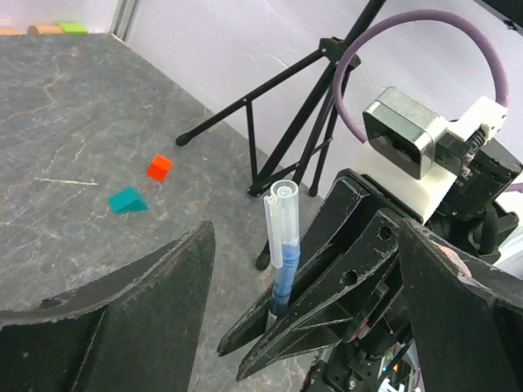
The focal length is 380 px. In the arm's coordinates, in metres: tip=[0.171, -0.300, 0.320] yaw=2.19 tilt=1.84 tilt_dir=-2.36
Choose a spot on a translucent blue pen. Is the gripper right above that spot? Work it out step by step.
Translucent blue pen: pixel (282, 202)
Where the gripper would land: below the image
Offset right in the image ~ -0.012 m
Offset up in the image ~ 0.009 m
Image right, in the arm's axes = (cos(yaw), sin(yaw)) = (cos(2.19), sin(2.19)) = (-0.580, 0.814)
Image up, in the arm's axes = (-sin(yaw), cos(yaw)) = (-0.814, -0.580)
Move = offset right * image right + offset up * image up = -0.012 * (-0.580, 0.814) + 0.009 * (-0.814, -0.580) = (0.000, -0.015) m
Goal = tip + move = (0.171, -0.300) + (0.000, -0.015) = (0.171, -0.315) m
Distance to move = sqrt(0.000**2 + (-0.015)**2) = 0.015 m
Lined up (within 0.02 m)? 0.015 < 0.02, so yes
